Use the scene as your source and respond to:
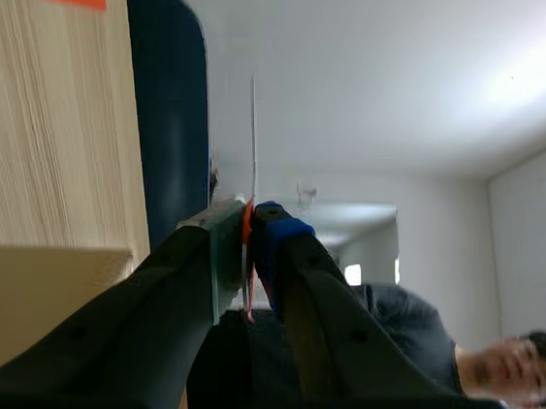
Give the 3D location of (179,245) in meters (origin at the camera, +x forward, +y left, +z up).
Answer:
(0.096, 0.023, -0.010)

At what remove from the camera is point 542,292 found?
2.093 metres

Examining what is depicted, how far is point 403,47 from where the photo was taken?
1389 mm

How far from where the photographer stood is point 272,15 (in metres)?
1.269

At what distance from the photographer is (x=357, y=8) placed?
4.005 feet

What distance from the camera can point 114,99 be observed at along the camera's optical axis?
418 mm

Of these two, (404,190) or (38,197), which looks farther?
(404,190)

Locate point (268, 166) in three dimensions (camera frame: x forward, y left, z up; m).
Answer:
(2.606, 0.032, 0.261)

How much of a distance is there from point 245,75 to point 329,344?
165.0 cm

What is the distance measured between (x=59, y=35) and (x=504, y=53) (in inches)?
61.10

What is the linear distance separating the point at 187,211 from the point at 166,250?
1.718 feet

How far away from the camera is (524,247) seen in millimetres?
2259

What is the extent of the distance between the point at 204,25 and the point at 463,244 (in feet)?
7.148

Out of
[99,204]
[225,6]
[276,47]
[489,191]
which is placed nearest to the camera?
[99,204]

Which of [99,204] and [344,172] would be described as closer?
[99,204]

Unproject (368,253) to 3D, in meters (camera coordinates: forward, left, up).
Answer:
(3.046, -0.769, -0.396)

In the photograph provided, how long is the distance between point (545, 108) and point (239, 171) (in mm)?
1815

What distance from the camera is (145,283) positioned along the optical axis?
0.257ft

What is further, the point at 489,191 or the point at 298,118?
the point at 489,191

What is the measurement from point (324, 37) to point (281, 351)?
3.507 ft

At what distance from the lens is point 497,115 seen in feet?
5.907

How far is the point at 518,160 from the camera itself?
229.5cm

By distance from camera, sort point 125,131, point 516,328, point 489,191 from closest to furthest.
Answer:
point 125,131 → point 516,328 → point 489,191
